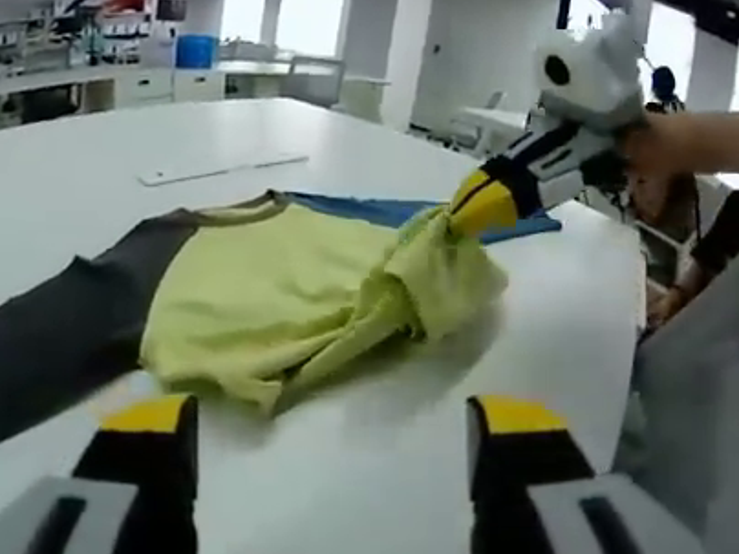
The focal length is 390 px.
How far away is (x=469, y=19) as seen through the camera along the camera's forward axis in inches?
170.18

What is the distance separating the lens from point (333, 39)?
16.169 ft

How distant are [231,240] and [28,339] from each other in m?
0.215

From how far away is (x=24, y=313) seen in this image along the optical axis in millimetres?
206

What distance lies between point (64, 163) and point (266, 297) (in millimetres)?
477

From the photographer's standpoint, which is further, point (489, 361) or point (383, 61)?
point (383, 61)

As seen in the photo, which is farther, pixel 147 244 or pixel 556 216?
pixel 556 216

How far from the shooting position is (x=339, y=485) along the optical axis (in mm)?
183

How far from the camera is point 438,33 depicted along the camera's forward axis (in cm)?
462.1

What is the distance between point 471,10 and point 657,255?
14.788ft

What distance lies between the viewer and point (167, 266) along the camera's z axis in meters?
0.301

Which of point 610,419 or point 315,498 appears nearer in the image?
point 315,498

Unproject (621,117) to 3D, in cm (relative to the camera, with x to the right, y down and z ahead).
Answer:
(17.6, -10.1, 20.6)

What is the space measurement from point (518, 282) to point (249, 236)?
0.292m

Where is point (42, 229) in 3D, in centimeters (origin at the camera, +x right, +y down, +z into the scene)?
(-34.8, -4.2, 30.2)

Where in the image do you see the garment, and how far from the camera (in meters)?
[277,304], 0.291 meters

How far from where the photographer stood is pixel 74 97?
2.205m

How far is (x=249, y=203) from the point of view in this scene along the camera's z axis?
1.440 feet
